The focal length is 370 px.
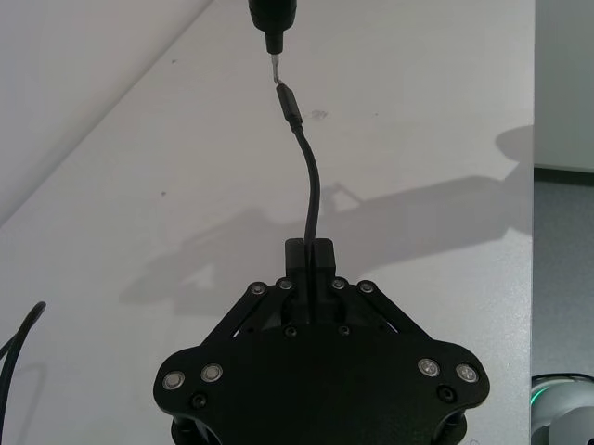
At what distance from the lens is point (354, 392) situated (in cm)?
10.3

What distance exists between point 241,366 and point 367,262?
198 millimetres

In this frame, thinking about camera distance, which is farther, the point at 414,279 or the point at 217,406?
the point at 414,279

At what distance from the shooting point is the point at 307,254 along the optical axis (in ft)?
0.561

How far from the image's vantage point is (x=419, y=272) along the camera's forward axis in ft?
0.919

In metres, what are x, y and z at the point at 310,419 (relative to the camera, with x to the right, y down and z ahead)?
(0.004, 0.052, 0.097)

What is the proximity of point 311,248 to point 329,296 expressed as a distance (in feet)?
0.082

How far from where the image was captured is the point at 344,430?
94 mm

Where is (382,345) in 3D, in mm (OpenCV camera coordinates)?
(28, 39, 117)

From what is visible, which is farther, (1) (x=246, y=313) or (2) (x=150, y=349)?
(2) (x=150, y=349)

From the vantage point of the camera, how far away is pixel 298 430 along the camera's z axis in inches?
3.70

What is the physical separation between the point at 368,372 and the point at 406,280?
18.1 centimetres

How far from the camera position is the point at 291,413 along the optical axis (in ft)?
0.322

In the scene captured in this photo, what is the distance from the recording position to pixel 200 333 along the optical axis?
0.959ft

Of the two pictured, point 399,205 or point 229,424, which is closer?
point 229,424

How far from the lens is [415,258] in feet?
0.943
